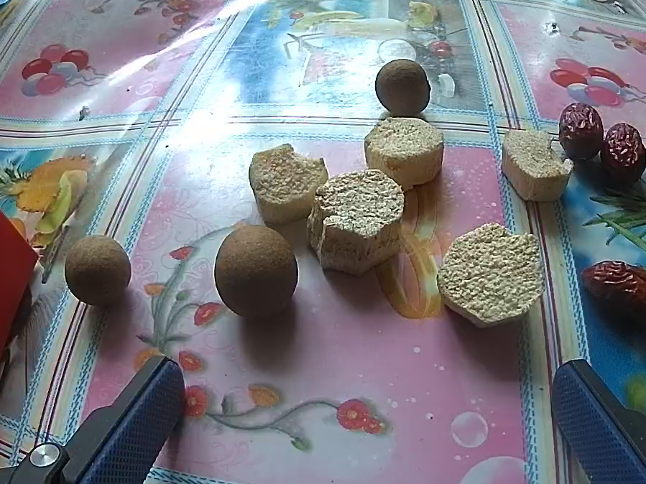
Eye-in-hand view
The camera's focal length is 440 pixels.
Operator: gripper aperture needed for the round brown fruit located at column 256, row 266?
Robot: ~2.3 centimetres.
